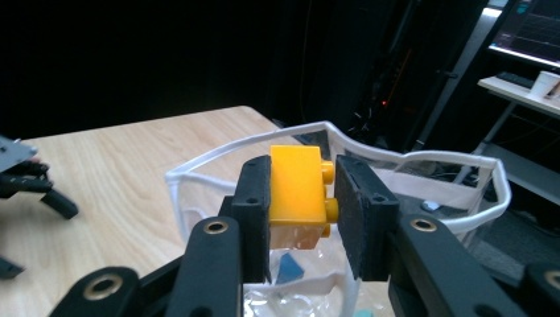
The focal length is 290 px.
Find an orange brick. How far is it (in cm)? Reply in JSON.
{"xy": [297, 186], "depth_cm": 10.1}
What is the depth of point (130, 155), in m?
0.49
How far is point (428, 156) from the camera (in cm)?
28.9
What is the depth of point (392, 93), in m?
2.02
